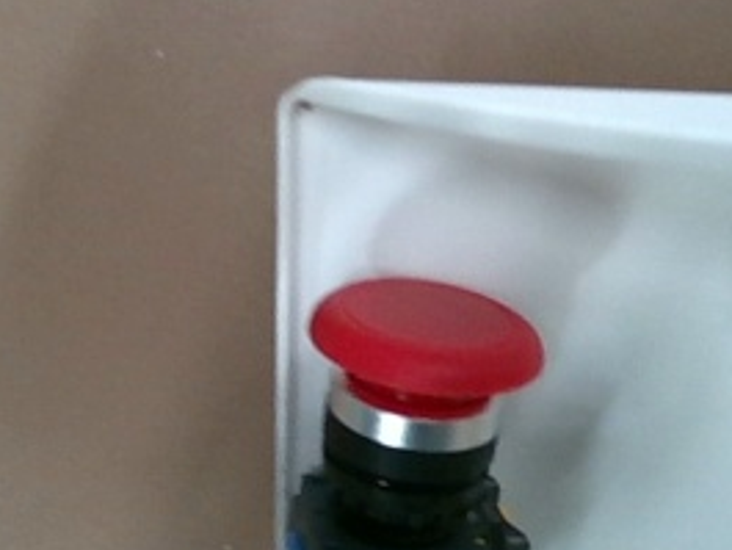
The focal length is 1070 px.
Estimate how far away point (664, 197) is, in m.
0.169
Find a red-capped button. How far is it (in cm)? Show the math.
Pixel: (418, 344)
Edges: (314, 321), (534, 376)
Apparent size = √((534 − 314)² + (376 − 321)²) = 227 px
Physical size ≈ 3.5 cm
Distance = focal length × physical size ÷ apparent size = 1070 × 3.5 ÷ 227 = 16.5 cm
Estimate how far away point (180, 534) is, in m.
0.383
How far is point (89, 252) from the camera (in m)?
0.356
